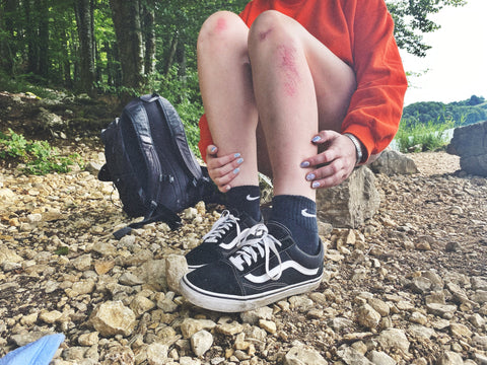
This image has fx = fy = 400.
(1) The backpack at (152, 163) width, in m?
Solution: 0.284 m or so.
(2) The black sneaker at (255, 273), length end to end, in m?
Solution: It comes to about 0.248 m.
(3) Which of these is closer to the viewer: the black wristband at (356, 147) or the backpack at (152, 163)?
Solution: The nearer one is the black wristband.
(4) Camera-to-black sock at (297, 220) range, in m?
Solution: Around 0.702 m.
